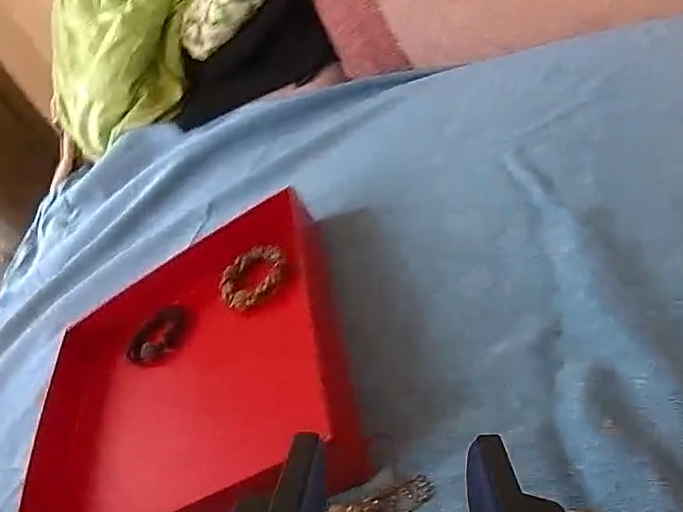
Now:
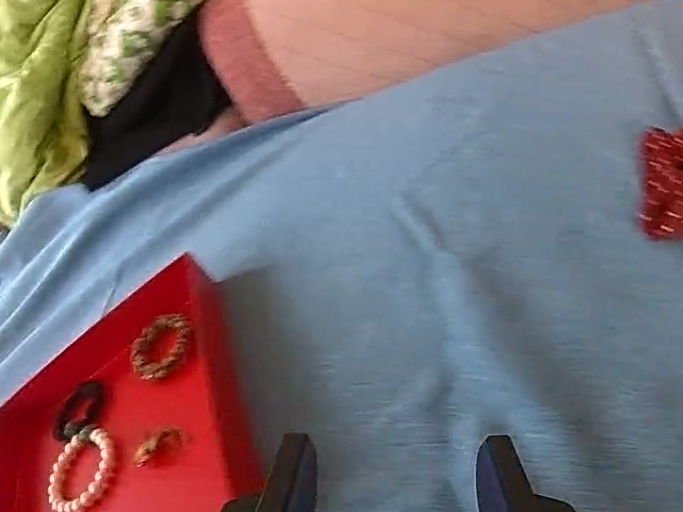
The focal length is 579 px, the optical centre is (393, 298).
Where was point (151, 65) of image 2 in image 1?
[258, 12]
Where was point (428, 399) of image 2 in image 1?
[535, 343]
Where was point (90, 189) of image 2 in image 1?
[184, 129]
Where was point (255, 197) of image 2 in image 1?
[360, 146]
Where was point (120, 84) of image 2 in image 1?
[225, 28]
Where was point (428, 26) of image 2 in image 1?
[542, 1]
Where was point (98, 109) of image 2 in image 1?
[199, 52]
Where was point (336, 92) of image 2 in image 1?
[447, 56]
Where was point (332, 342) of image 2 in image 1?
[437, 283]
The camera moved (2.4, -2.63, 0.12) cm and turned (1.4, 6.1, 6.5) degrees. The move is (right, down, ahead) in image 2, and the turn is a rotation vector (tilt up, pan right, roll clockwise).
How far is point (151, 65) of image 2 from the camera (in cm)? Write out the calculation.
Match in image 1: (258, 12)
Lens distortion: too large to triangulate
Estimated depth ~ 60.8 cm
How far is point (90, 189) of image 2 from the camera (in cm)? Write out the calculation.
Match in image 1: (184, 129)
Lens distortion: too large to triangulate
Estimated depth ~ 66.9 cm
